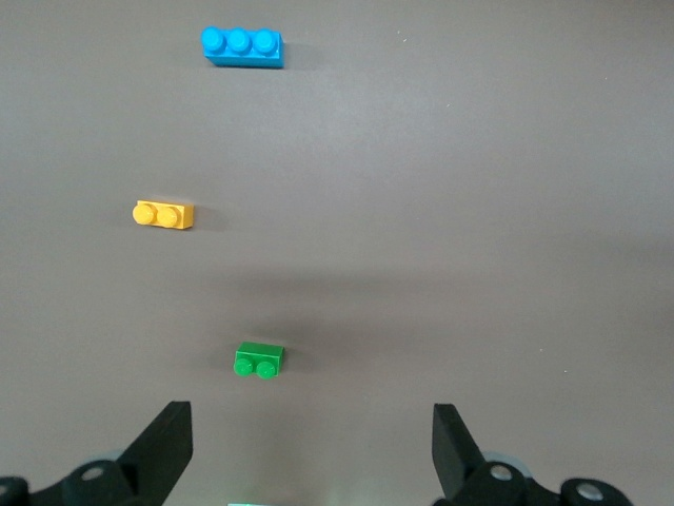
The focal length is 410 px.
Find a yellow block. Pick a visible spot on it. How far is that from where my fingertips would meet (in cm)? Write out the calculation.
Where the fingertips would meet: at (314, 412), depth ≈ 16.4 cm
Yellow block: at (164, 215), depth ≈ 53.1 cm
Ahead = object depth − fingertip depth = 53.1 − 16.4 = 36.7 cm
Right of the fingertips ≈ -21.9 cm
Down from the fingertips ≈ -11.7 cm
Straight-line distance = √(ahead² + right² + down²) = √(36.7² + (-21.9)² + (-11.7)²) = 44.3 cm
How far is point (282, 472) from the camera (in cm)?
65.6
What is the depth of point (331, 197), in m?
0.57
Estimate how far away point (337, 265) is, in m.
0.59
